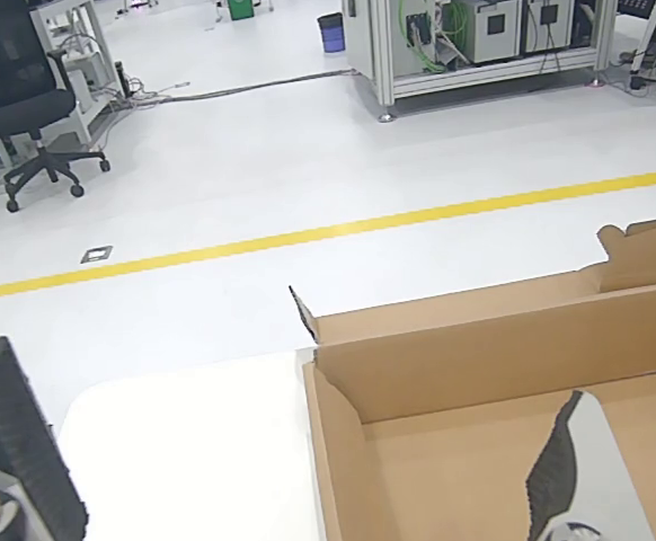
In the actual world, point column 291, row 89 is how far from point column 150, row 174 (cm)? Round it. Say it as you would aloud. One hundred thirty-six centimetres
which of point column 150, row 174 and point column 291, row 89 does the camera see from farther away Point column 291, row 89
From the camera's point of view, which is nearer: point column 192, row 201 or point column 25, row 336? Point column 25, row 336
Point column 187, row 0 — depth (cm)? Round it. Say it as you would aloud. Six hundred fifty-four centimetres
